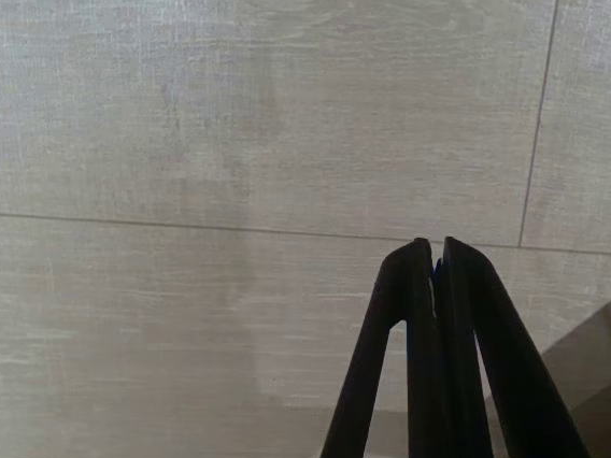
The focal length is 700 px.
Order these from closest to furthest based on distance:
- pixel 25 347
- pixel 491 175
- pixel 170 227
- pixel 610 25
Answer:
pixel 610 25, pixel 491 175, pixel 170 227, pixel 25 347

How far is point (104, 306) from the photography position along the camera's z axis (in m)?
0.489

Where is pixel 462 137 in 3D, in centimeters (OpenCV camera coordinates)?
(9.6, -5.5, 42.3)

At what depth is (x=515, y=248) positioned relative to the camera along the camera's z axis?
1.449ft

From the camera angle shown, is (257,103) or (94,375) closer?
(257,103)

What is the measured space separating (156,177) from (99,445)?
0.217 meters

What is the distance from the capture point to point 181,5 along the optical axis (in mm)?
419

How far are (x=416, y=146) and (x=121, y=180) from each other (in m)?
0.186

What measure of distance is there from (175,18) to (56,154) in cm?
11.4

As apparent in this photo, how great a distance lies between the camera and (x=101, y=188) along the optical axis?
461mm

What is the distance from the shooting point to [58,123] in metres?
0.451

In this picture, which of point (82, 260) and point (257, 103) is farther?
point (82, 260)

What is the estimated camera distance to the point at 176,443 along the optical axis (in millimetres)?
522

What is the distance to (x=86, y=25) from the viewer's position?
429mm

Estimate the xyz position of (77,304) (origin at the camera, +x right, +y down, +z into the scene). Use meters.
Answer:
(-0.152, 0.052, 0.491)

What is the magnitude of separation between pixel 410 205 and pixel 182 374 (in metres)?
0.202

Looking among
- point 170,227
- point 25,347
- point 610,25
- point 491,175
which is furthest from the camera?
point 25,347

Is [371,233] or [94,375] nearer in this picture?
[371,233]

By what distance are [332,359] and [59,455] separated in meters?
0.227

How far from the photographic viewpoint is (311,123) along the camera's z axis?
1.415 ft

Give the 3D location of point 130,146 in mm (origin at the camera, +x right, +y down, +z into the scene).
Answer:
(-105, -50, 450)

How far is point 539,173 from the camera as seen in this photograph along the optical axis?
0.424 m

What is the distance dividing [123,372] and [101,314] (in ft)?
0.152
